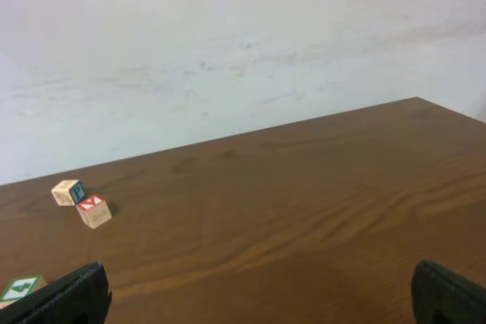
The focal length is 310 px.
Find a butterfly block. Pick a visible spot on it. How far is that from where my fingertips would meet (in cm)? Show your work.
Where the fingertips would meet: at (254, 286), depth ~ 9.5 cm
Butterfly block: at (94, 211), depth ~ 41.9 cm
Forward = object depth - fingertip depth = 41.9 - 9.5 = 32.4 cm
Right of the fingertips ~ -21.6 cm
Down from the fingertips ~ 1.8 cm
Distance = sqrt(forward**2 + right**2 + down**2) = sqrt(32.4**2 + (-21.6)**2 + 1.8**2) = 39.0 cm
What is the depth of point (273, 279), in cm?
31.8
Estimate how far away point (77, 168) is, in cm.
59.1
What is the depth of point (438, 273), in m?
0.081
